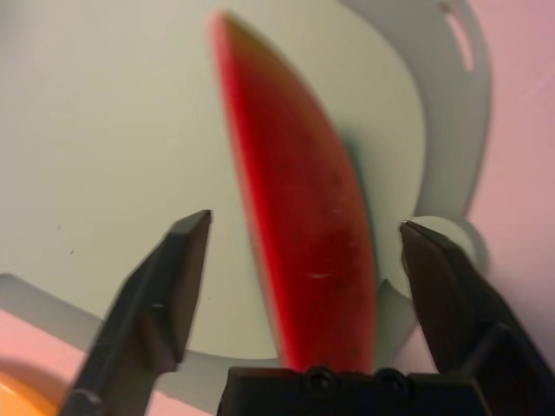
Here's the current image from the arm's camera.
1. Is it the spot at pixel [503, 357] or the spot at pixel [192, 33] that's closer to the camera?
the spot at pixel [503, 357]
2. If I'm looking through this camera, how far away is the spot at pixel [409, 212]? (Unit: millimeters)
136 mm
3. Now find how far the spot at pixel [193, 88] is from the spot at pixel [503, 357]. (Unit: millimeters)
141 mm
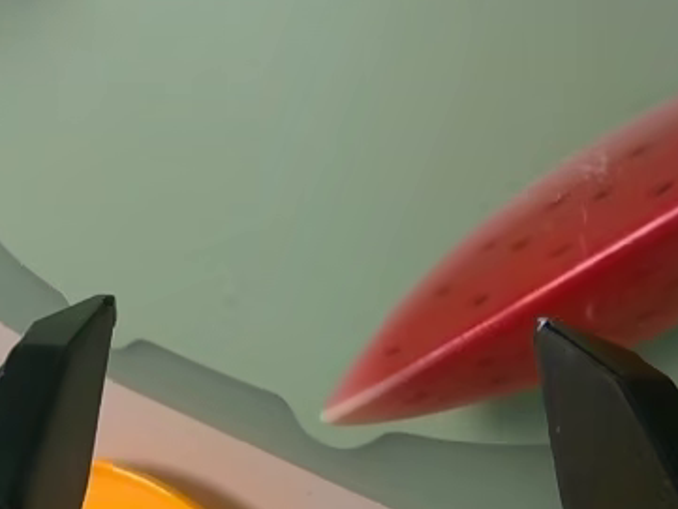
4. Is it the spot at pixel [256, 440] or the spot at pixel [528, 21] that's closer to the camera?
the spot at pixel [528, 21]
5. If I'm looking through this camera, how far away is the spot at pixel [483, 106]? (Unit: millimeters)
205 mm
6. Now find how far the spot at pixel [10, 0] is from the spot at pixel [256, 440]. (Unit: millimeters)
187 mm
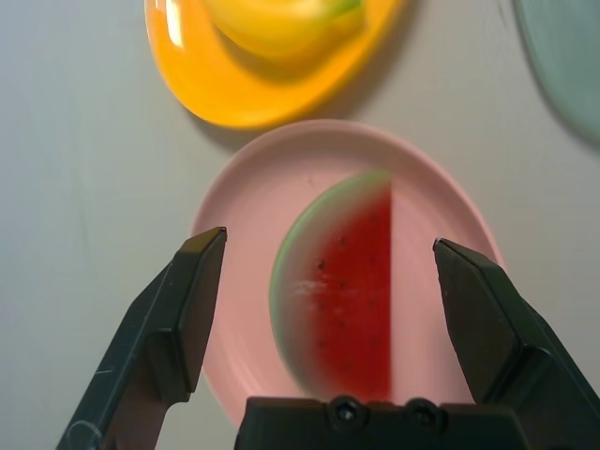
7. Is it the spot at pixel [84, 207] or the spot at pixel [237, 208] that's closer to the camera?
the spot at pixel [237, 208]
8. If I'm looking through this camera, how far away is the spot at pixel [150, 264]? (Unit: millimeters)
293 mm
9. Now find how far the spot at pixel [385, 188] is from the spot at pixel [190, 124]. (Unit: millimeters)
148 mm
